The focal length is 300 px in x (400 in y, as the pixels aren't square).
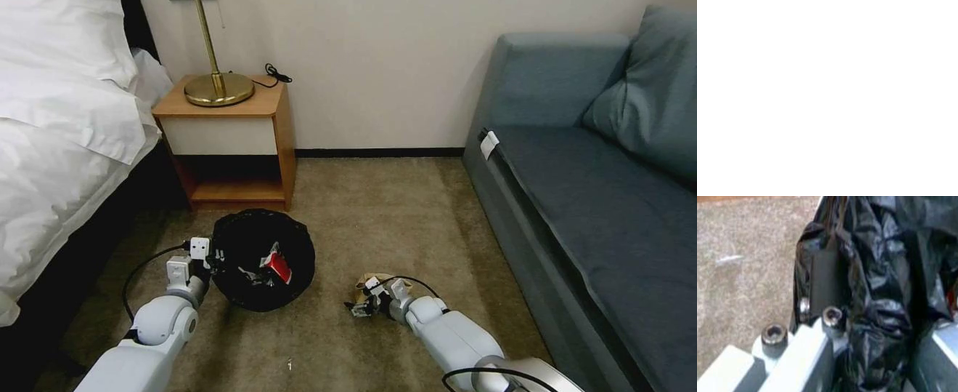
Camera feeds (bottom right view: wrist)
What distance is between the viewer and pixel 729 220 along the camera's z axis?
0.578 m

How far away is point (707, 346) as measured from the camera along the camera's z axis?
17.46 inches

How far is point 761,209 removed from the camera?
1.936 feet

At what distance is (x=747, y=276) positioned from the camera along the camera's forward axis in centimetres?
50.5

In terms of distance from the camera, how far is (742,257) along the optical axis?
0.527 metres

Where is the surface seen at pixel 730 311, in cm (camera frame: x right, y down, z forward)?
(-15.3, 2.0, 47.2)

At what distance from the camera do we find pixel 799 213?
22.81 inches

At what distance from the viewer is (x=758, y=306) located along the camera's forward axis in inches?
18.63

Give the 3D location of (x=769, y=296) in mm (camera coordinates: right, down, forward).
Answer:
(-93, 2, 483)

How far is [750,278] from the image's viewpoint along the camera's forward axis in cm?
50.2

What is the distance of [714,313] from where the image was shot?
47.0 cm
